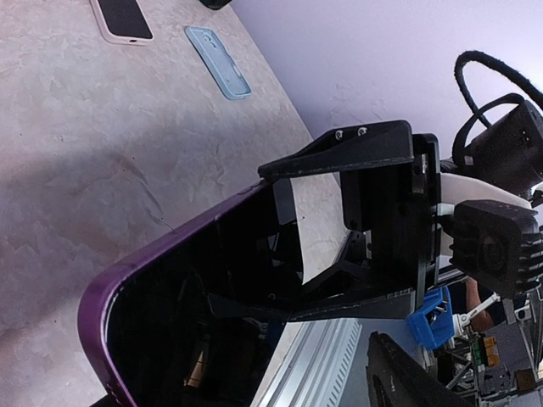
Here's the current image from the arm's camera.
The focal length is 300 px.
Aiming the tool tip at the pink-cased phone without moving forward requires one hundred eighty-five millimetres left and one hundred sixty-five millimetres up.
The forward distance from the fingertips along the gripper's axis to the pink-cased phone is two hundred ninety-five millimetres.
